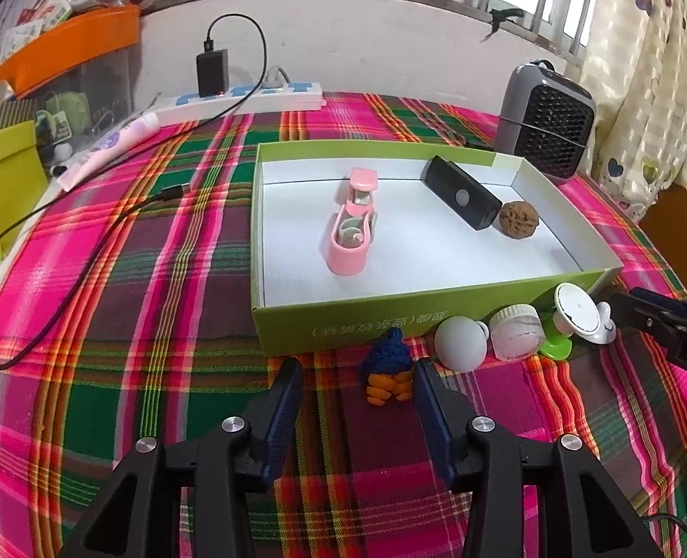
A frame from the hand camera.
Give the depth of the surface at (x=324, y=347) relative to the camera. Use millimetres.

~131 mm

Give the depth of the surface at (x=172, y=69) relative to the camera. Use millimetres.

~397 mm

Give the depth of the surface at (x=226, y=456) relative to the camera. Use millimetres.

~61 mm

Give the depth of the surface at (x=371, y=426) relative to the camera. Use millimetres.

~114 mm

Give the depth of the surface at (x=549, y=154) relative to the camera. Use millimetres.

~256 mm

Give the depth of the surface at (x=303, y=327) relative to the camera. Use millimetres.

~115 mm

